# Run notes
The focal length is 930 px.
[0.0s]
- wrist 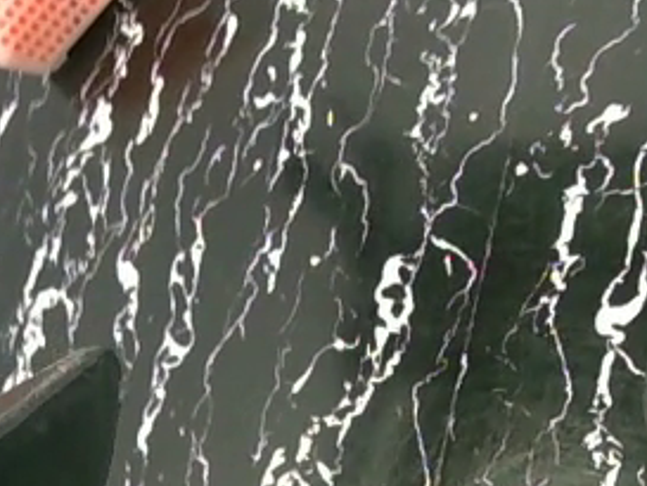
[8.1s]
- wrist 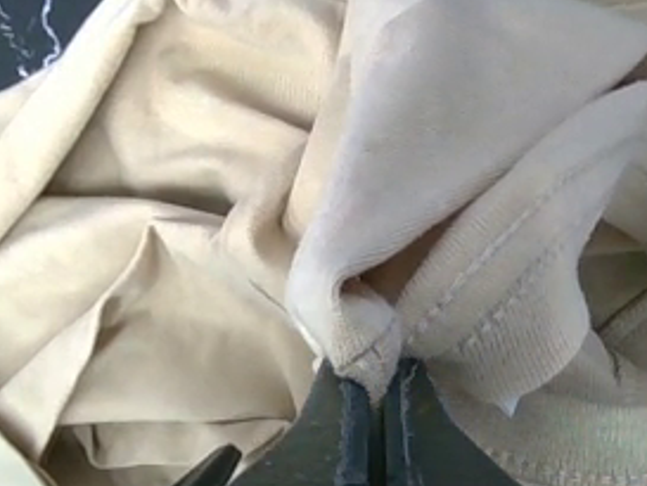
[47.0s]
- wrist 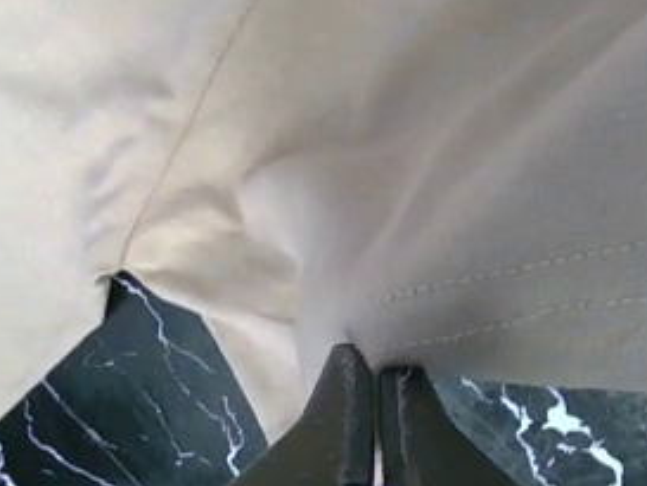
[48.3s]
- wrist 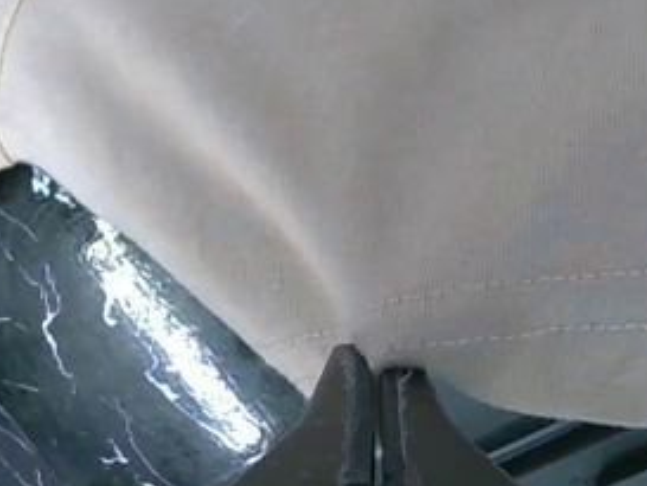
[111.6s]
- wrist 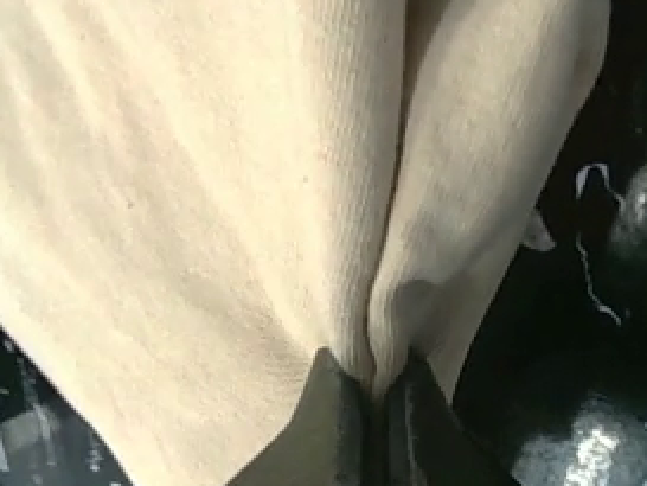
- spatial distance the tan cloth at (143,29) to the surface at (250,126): 31 mm
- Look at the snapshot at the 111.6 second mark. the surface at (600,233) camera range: 125 mm
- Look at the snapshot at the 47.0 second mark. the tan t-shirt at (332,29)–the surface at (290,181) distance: 40 mm
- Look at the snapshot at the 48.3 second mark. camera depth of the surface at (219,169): 259 mm
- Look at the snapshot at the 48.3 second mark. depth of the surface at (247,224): 258 mm
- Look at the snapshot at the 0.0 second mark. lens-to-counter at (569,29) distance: 509 mm
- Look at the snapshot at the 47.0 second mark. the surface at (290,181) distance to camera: 243 mm
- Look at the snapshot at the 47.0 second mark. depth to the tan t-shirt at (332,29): 232 mm
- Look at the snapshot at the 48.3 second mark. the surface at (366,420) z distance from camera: 112 mm
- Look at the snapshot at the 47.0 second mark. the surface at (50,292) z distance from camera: 305 mm
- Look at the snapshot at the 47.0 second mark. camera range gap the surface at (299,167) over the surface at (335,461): 144 mm
